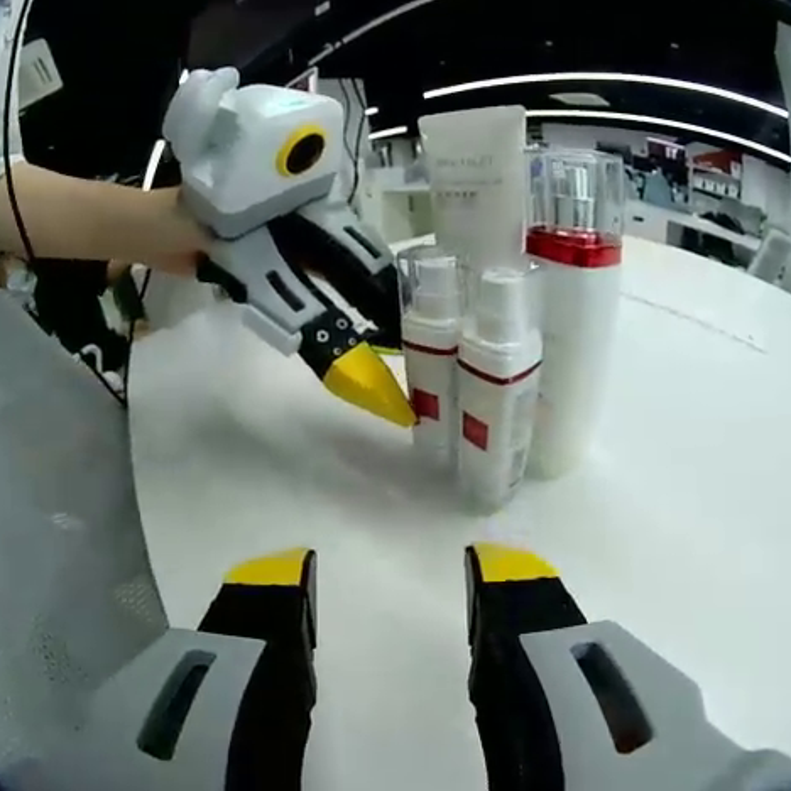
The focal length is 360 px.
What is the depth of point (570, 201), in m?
0.12
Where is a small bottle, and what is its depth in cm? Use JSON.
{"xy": [501, 350], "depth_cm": 12.5}
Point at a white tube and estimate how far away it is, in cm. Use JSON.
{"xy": [474, 147], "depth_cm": 13.6}
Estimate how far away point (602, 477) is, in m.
0.18
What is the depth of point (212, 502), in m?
0.20
